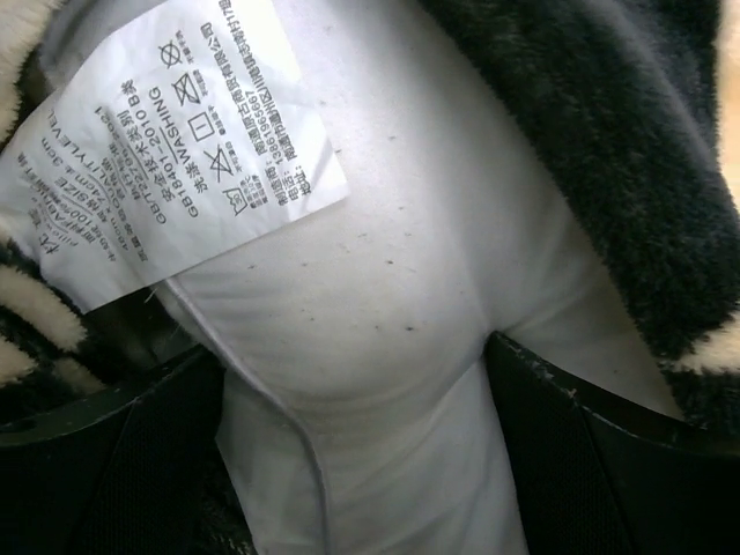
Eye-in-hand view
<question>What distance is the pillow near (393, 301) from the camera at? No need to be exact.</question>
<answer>About 5 inches</answer>
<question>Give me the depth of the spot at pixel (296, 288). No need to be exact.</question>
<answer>About 4 inches</answer>
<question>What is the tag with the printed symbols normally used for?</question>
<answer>Giving product and washing information</answer>
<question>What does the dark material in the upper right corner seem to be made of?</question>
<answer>It seems to be made of a soft, fuzzy, plush fabric.</answer>
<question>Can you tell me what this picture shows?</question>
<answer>A close-up of a whitish, cushion-like fabric item with a printed care tag, held between two dark gripper fingers and surrounded by fuzzy dark and cream fabric.</answer>
